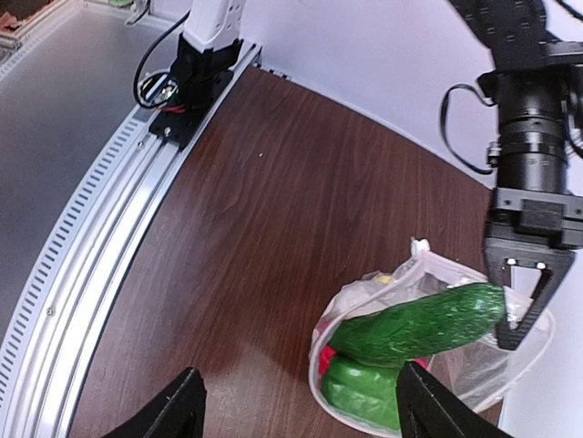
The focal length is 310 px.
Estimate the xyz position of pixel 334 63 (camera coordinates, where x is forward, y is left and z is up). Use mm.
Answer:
(589, -81, 320)

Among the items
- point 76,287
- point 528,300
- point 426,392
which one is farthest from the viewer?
point 76,287

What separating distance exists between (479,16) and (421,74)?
1.490 feet

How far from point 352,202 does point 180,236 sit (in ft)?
0.903

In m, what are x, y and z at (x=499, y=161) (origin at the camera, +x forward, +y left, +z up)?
(0.180, -0.141, 0.038)

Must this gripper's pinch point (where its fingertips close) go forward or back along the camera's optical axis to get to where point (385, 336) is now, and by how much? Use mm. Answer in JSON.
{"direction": "forward", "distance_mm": 104}

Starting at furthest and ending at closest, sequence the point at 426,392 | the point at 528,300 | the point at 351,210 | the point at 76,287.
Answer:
the point at 351,210 > the point at 76,287 > the point at 528,300 > the point at 426,392

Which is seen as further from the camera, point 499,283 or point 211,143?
point 211,143

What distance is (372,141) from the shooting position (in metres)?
0.580

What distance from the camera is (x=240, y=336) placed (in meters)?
0.369

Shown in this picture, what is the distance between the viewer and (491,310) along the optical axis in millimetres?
147

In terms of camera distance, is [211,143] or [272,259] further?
[211,143]

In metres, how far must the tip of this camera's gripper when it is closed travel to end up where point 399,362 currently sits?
0.137

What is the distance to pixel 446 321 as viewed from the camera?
16.0 cm

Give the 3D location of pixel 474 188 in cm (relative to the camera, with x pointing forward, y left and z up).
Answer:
(64.0, -41.7, 6.7)

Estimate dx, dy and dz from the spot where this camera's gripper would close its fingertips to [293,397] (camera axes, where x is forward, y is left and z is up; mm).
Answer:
(264, 5, -180)

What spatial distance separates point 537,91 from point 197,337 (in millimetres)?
422

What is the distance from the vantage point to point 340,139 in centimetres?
55.4

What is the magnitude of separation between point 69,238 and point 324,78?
0.573 m

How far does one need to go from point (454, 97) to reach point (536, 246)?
52.0cm

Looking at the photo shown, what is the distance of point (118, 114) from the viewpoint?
0.432 metres

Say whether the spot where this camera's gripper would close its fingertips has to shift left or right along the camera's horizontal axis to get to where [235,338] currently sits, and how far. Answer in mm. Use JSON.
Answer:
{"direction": "left", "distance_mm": 78}

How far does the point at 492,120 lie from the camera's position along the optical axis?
0.563m

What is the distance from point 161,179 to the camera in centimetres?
41.6

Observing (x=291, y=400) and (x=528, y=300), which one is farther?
(x=291, y=400)

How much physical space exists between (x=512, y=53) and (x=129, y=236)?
1.449ft

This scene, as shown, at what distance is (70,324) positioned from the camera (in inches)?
11.79
